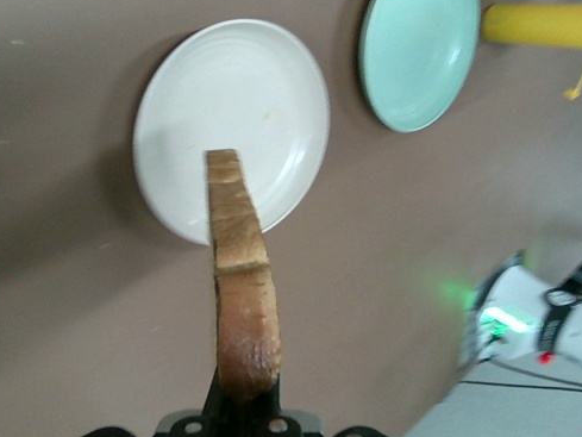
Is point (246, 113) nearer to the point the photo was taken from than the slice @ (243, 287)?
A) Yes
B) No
B) No
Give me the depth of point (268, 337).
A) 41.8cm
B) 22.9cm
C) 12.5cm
C) 12.5cm
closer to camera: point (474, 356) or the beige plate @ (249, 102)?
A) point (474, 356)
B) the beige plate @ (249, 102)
B) the beige plate @ (249, 102)
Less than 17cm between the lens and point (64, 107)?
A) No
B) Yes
A) No
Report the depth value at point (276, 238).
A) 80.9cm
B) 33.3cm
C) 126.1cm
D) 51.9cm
D) 51.9cm
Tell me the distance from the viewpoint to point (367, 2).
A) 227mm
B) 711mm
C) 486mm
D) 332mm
C) 486mm
